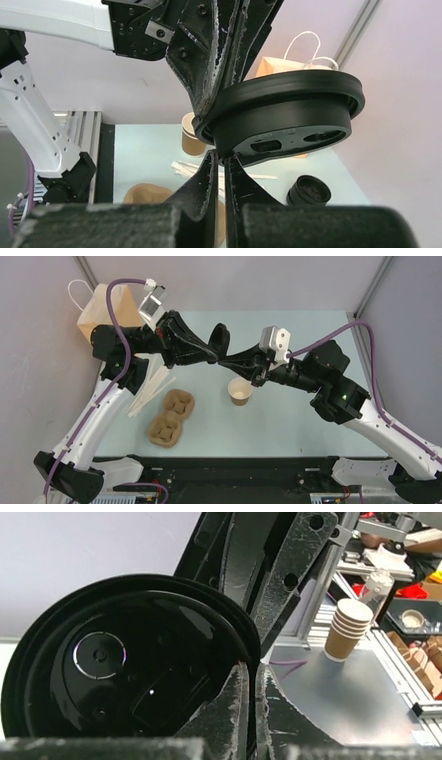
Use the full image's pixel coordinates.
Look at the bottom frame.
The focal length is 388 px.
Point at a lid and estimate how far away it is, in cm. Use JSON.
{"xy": [125, 673], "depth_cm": 16.3}
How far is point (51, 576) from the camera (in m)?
0.794
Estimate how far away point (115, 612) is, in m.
0.148
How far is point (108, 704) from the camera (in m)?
0.164
